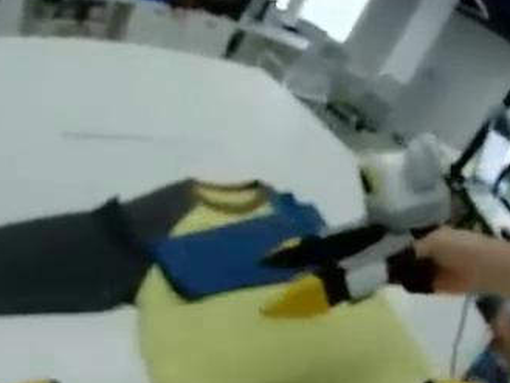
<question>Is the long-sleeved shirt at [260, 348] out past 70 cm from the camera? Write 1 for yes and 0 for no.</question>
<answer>0</answer>
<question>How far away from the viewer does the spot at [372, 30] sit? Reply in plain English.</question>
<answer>About 391.0 cm from the camera.</answer>
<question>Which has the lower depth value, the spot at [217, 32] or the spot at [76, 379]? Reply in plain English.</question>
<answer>The nearer one is the spot at [76, 379].</answer>
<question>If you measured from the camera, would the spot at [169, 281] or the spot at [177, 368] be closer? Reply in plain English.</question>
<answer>The spot at [177, 368], I think.</answer>
